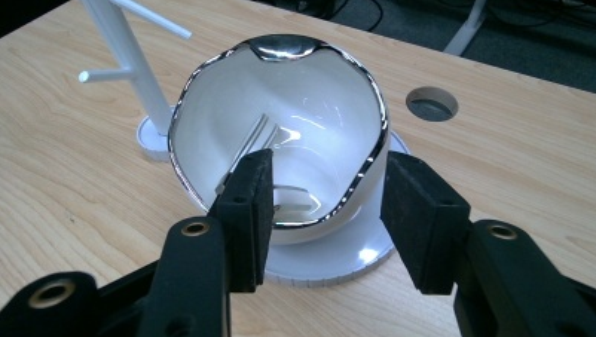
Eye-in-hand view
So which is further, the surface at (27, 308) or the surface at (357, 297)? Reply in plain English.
Of the surface at (27, 308) and the surface at (357, 297), the more remote from the camera is the surface at (357, 297).
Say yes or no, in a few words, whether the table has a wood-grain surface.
Yes, it has wood grain.
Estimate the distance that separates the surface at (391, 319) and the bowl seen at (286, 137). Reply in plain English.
The distance separating the surface at (391, 319) and the bowl seen at (286, 137) is roughly 14.9 centimeters.
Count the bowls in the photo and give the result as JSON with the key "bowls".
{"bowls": 1}
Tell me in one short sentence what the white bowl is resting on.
The white bowl is resting on a round, light-coloured base.
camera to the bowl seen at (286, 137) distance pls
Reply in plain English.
The estimated depth of the bowl seen at (286, 137) from the camera is 25.5 centimeters.
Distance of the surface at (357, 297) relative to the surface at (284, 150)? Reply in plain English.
The estimated distance from the surface at (357, 297) to the surface at (284, 150) is 11.9 centimeters.
